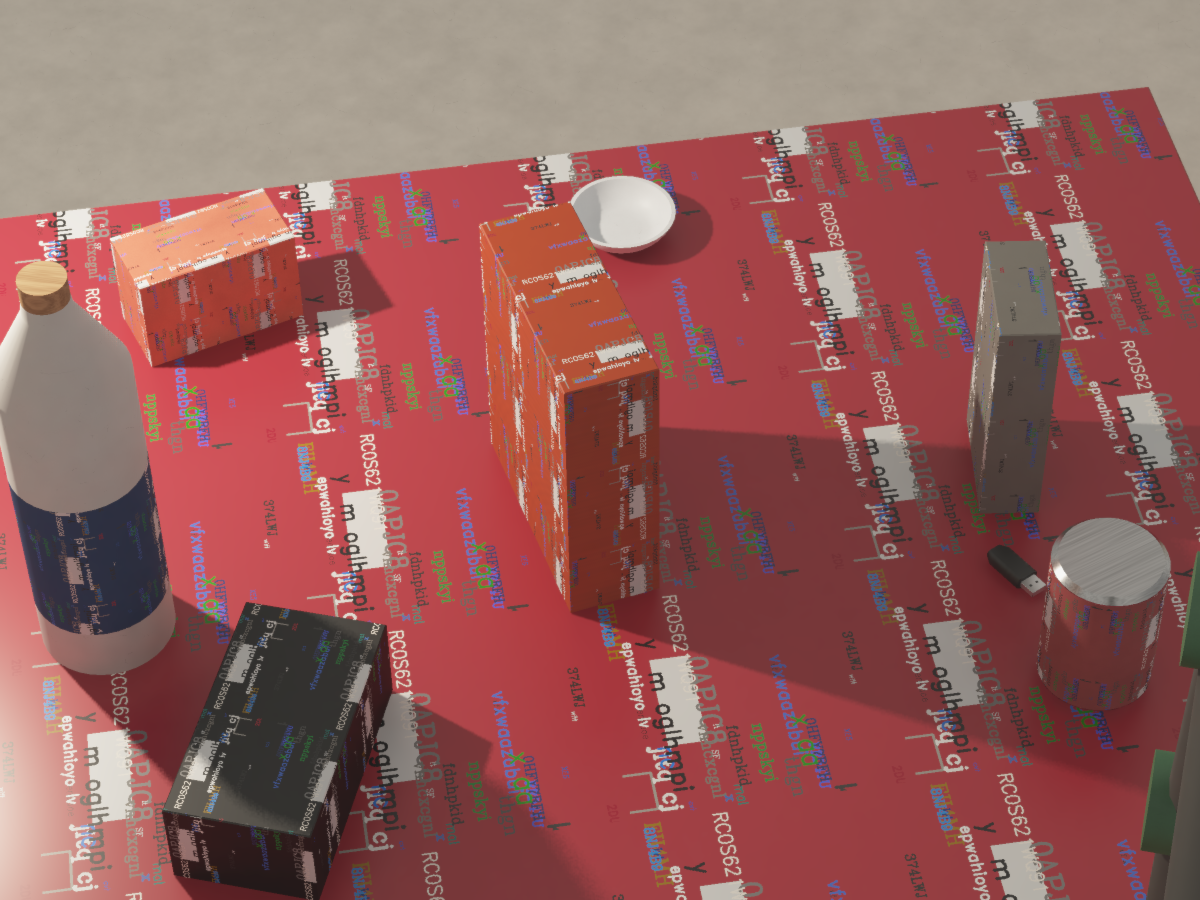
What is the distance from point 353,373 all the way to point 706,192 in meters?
0.318

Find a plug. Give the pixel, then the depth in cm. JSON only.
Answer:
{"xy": [1015, 569], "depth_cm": 206.1}

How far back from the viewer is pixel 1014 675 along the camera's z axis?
2.011 metres

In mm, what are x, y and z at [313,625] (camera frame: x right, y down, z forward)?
(-181, 111, 1961)

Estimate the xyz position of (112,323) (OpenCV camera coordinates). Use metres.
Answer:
(-0.352, -0.091, 2.249)

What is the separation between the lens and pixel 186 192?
377.6 cm

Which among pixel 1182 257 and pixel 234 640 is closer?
pixel 234 640

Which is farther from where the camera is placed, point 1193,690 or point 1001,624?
point 1001,624

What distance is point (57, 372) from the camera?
1.843 m

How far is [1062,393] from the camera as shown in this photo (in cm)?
218.8

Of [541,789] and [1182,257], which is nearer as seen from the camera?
[541,789]

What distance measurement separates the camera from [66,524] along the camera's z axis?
6.288 ft

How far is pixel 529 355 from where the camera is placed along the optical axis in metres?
1.970

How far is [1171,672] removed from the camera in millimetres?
2011

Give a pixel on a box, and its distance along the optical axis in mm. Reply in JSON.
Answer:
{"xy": [1013, 376], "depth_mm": 2014}

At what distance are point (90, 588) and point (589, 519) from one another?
319 mm

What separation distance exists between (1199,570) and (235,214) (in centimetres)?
94.2

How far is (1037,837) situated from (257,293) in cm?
68.9

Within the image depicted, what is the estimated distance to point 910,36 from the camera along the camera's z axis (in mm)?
3965
